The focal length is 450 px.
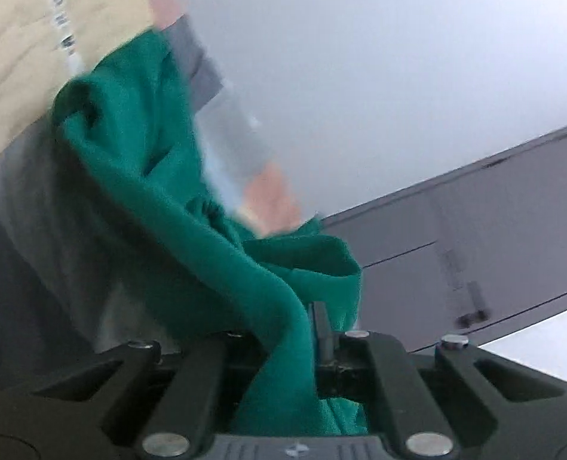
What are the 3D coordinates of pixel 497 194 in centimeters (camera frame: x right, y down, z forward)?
(98.6, -15.2, 188.6)

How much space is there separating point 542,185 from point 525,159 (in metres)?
0.194

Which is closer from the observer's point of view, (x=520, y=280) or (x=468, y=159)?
(x=520, y=280)

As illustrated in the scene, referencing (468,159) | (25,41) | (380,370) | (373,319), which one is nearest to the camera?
(380,370)

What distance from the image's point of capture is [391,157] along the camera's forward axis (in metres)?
2.049

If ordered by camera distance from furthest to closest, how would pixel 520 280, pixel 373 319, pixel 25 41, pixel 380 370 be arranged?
pixel 373 319 → pixel 520 280 → pixel 25 41 → pixel 380 370

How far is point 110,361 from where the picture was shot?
8.7 cm

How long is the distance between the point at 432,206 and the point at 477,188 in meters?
0.236

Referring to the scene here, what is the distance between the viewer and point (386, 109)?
1890 mm

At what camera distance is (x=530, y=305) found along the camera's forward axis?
1.486 meters

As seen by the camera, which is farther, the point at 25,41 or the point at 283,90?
the point at 283,90

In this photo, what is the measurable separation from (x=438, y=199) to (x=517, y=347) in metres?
0.849

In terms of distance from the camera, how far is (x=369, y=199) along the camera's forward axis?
87.32 inches

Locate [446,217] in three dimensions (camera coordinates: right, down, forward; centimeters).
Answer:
(73.9, -5.0, 193.8)

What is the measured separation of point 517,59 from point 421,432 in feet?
6.903

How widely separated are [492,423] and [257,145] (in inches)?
31.93

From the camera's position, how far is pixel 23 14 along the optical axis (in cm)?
34.4

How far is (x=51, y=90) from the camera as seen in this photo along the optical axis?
1.260 feet

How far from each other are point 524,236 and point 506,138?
0.574 meters

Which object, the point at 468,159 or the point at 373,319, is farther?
the point at 468,159

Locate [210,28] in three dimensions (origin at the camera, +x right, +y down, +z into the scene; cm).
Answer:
(-30.2, -80.5, 164.9)

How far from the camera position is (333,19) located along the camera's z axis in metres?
1.629

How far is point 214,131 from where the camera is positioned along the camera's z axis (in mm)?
761
